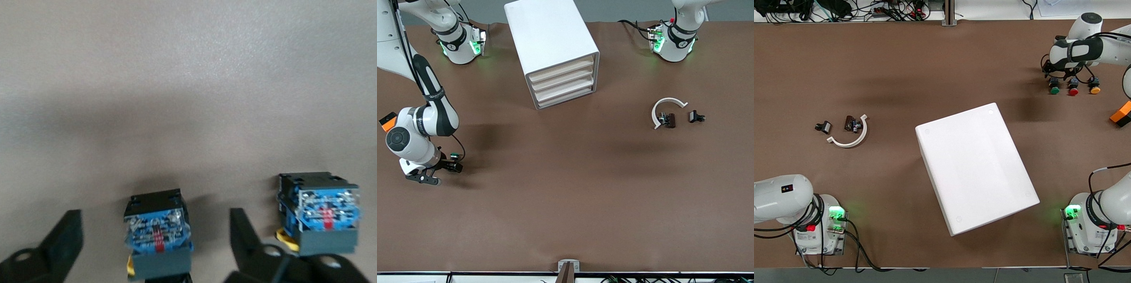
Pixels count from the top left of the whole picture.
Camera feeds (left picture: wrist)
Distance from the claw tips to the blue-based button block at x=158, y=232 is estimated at 1.7 centimetres.
